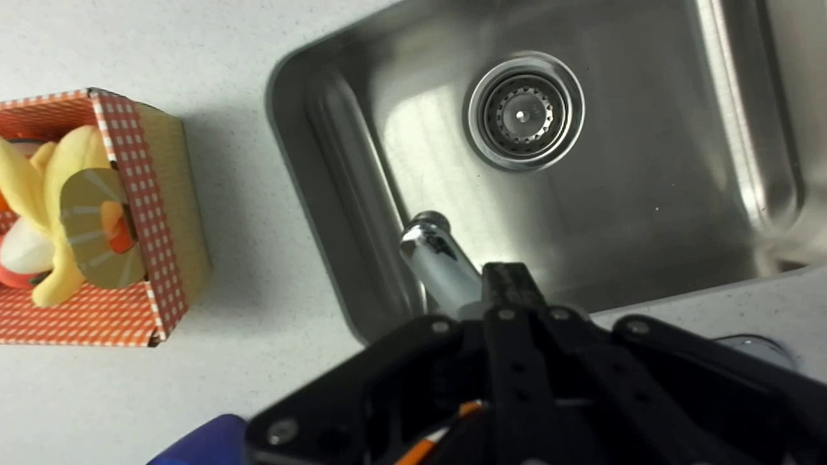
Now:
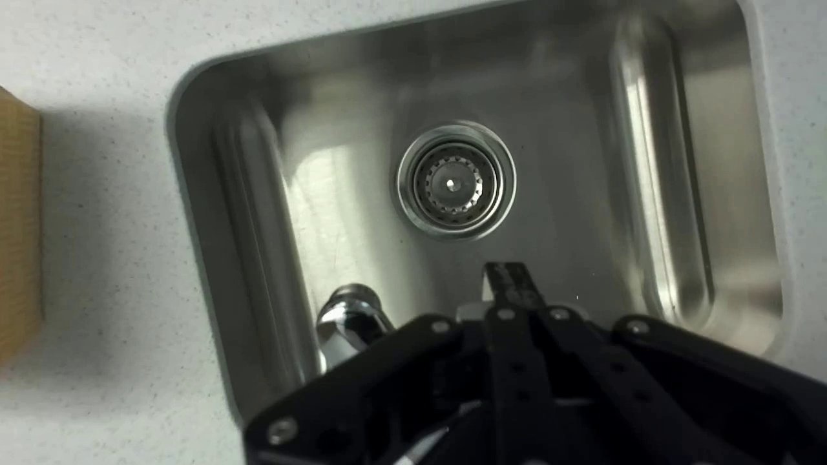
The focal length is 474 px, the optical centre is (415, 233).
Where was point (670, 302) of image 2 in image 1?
[756, 204]
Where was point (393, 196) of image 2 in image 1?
[467, 135]
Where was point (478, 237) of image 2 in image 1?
[550, 163]
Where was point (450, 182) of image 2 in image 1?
[519, 113]
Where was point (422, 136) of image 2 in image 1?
[488, 74]
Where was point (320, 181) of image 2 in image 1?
[403, 129]
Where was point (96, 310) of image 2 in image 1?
[245, 260]
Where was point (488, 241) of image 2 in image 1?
[560, 165]
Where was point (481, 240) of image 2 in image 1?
[554, 165]
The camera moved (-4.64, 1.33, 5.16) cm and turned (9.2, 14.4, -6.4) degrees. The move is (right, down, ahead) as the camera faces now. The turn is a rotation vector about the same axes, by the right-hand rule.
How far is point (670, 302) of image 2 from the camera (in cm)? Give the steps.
Match in image 1: (756, 204)
Lens distortion: small
Corrected for the turn = (756, 204) rotated by (-9.2, -14.4, 6.4) degrees = (599, 307)
Parallax in x = 599 - 670 = -71 px
Pixels from centre = 599 - 415 = 184 px
Depth = (focal length · move right - pixels from centre · move ahead) / parallax = (474 · (-4.64) - 184 · 5.16) / (-71) = (-2199.36 - 949.44) / (-71) = -3148.8 / (-71) = 44.3 cm
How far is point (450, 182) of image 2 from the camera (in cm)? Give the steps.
Match in image 1: (519, 113)
Lens distortion: small
Corrected for the turn = (519, 113) rotated by (-9.2, -14.4, 6.4) degrees = (405, 199)
Parallax in x = 405 - 450 = -45 px
Pixels from centre = 405 - 415 = -10 px
Depth = (focal length · move right - pixels from centre · move ahead) / parallax = (474 · (-4.64) - (-10) · 5.16) / (-45) = (-2199.36 - (-51.6)) / (-45) = -2147.76 / (-45) = 47.7 cm
